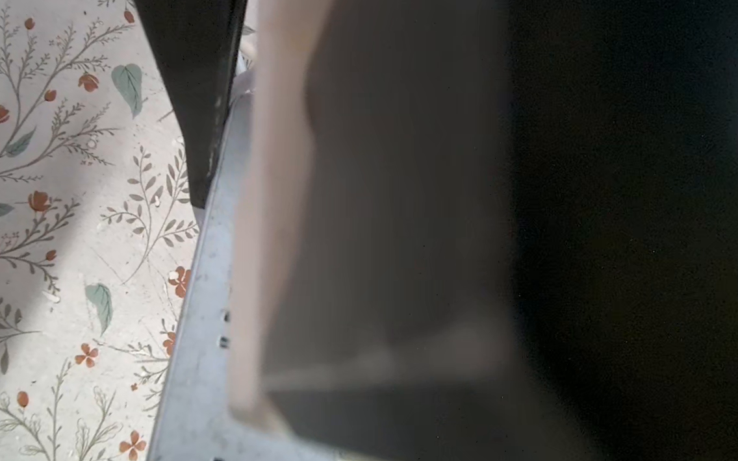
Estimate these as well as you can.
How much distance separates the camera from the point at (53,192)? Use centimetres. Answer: 20.6
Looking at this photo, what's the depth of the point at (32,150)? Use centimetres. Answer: 20.4
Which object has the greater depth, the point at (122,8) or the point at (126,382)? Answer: point at (122,8)
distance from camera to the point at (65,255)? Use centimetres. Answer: 20.4
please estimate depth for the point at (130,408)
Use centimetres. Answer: 20.9
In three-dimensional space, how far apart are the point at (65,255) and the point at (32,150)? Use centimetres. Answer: 5.8
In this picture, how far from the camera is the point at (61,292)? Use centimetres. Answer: 20.0
